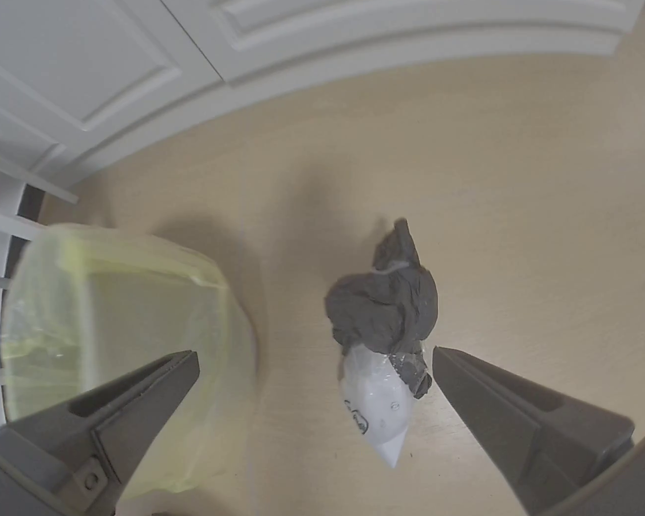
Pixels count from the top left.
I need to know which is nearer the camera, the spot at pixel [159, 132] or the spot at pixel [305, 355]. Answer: The spot at pixel [305, 355]
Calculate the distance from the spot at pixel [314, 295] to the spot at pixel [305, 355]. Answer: Roughly 7.8cm
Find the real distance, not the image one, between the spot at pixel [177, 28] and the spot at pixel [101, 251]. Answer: Roughly 33.6cm
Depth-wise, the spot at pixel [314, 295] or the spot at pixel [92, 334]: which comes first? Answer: The spot at pixel [92, 334]
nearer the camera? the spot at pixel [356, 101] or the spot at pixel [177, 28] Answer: The spot at pixel [177, 28]
